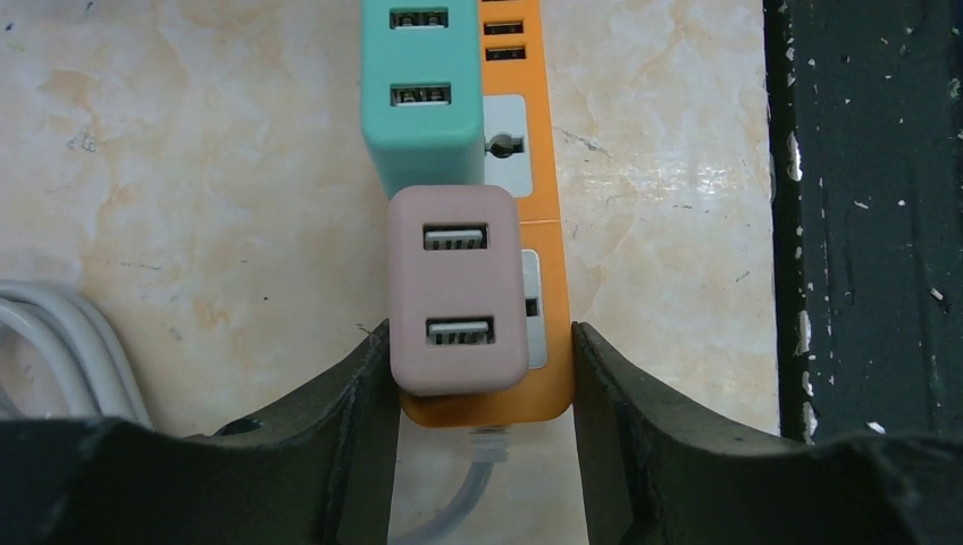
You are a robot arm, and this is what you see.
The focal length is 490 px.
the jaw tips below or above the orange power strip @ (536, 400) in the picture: above
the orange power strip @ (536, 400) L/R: right
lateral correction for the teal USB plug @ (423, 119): left
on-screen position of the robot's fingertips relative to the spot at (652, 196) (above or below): below
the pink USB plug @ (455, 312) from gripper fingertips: 6 centimeters
